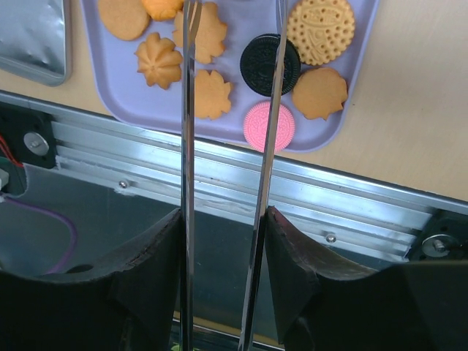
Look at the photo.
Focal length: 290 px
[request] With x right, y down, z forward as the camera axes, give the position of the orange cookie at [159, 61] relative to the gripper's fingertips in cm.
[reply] (-5.7, -11.5, 8.8)
